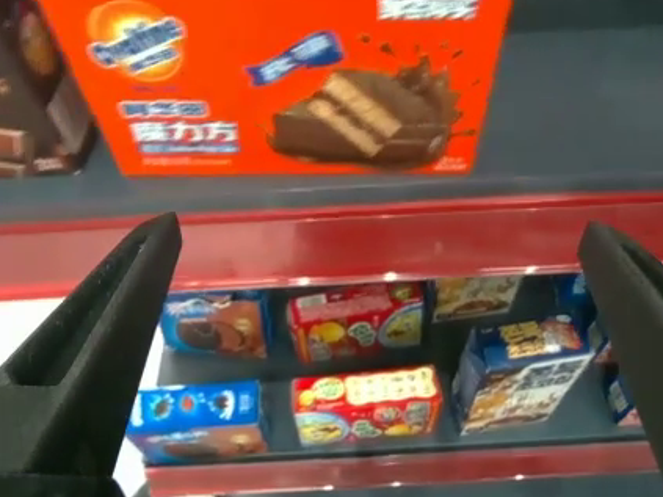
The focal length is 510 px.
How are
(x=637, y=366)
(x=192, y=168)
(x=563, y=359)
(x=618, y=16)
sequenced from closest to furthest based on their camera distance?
(x=637, y=366) → (x=192, y=168) → (x=618, y=16) → (x=563, y=359)

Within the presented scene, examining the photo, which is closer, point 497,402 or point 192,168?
point 192,168

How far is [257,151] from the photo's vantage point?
0.728 feet

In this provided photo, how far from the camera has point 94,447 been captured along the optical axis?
8.4 cm

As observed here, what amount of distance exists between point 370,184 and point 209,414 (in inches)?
12.06

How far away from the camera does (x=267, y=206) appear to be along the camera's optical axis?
223mm

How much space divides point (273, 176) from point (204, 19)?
0.232 ft

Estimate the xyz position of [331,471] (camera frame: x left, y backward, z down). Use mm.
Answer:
(-1, -485, 212)

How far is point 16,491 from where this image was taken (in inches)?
2.49

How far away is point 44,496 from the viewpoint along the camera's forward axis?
6.4 centimetres

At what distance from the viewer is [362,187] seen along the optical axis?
223mm

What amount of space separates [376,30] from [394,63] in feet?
0.05

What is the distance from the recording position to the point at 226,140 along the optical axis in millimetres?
218

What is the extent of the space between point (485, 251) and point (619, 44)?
0.16 meters

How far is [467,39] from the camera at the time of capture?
178 mm

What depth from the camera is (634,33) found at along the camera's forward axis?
29.3cm

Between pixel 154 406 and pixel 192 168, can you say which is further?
pixel 154 406

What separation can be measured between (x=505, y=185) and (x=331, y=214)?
2.99 inches

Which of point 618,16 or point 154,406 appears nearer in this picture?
point 618,16

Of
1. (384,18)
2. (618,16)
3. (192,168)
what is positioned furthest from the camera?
(618,16)

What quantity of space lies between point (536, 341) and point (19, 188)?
37.3 centimetres

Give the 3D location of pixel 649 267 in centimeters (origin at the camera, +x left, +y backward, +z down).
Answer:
(-6.5, -10.3, 0.4)

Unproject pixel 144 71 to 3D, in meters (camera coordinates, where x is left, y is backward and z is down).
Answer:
(0.069, -0.194, -0.066)
